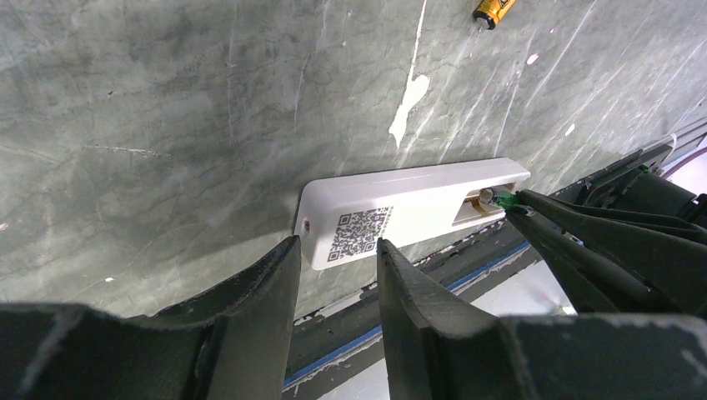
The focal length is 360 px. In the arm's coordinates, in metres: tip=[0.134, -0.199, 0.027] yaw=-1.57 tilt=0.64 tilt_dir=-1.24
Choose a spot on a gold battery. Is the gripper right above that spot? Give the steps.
Gold battery: pixel (487, 16)
Going straight down, the gripper lands at: (337, 243)
Error right in the picture ≈ 0.077 m
Error up in the picture ≈ 0.076 m
Picture right, in the arm's axes = (cos(yaw), sin(yaw)) = (cos(-1.57), sin(-1.57)) = (0.001, -1.000)
Picture up, in the arm's axes = (-sin(yaw), cos(yaw)) = (1.000, 0.001)
Move = error right × picture right + error up × picture up = 0.077 × (0.001, -1.000) + 0.076 × (1.000, 0.001) = (0.076, -0.077) m
Goal = tip + move = (0.134, -0.199) + (0.076, -0.077) = (0.210, -0.276) m
Length of the move = √(0.076² + (-0.077)²) = 0.108 m
Lined up (within 0.02 m)? 0.108 ≥ 0.02, so no
